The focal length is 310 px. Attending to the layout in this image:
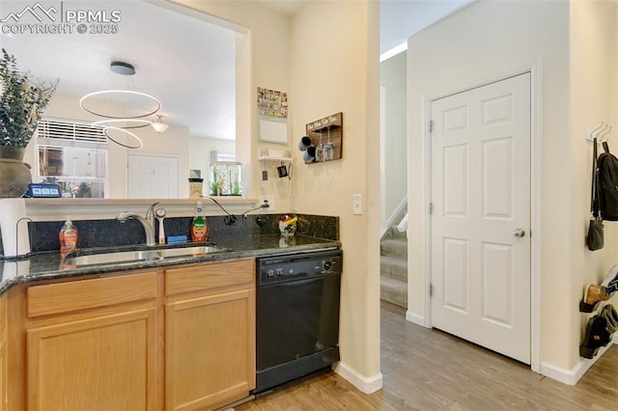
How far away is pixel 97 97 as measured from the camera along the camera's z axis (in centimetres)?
510

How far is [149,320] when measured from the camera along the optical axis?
1.51m

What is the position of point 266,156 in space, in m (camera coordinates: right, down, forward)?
(-0.33, -0.37, 2.39)

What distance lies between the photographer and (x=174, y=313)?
5.16 ft

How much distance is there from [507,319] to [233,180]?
2.35 metres

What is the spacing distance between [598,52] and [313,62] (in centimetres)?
213

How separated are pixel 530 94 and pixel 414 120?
0.97 metres

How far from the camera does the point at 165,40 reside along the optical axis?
3.05 metres

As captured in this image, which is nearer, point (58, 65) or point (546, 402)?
point (546, 402)

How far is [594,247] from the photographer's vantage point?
7.06 feet

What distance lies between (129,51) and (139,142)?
2937 millimetres

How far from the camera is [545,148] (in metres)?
2.14

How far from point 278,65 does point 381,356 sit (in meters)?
2.46

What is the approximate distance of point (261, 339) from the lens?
6.00 feet

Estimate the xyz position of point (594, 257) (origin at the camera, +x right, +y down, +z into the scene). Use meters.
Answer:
(2.13, 0.39, 2.33)

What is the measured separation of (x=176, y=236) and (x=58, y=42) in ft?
8.64

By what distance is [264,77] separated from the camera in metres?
2.49

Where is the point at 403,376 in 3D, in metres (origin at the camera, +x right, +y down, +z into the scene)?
(0.64, 1.16, 2.11)

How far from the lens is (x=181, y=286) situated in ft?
5.21

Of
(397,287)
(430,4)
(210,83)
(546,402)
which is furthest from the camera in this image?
(210,83)

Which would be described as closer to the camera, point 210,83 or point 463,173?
point 463,173

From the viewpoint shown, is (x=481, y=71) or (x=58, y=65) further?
(x=58, y=65)

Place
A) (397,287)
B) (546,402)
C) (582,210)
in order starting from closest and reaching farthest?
1. (546,402)
2. (582,210)
3. (397,287)
